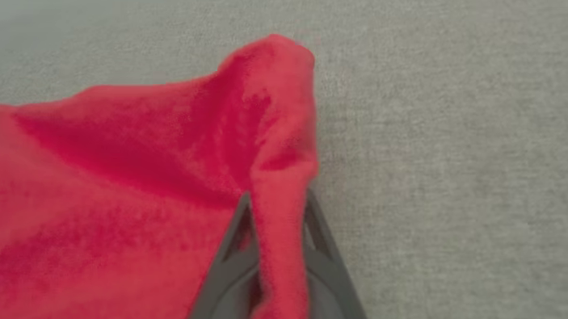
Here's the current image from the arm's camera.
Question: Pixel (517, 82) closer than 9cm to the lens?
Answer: no

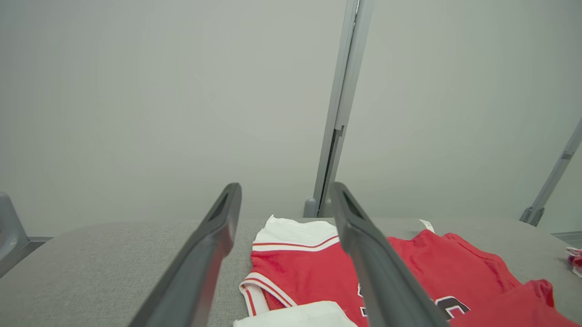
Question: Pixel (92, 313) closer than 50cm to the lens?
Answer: yes

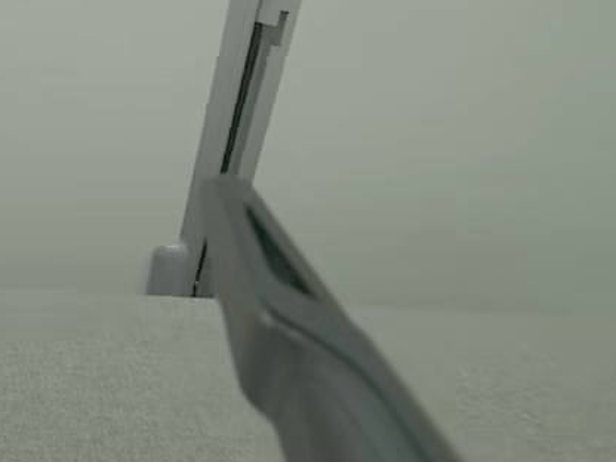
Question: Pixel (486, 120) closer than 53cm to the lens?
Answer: no

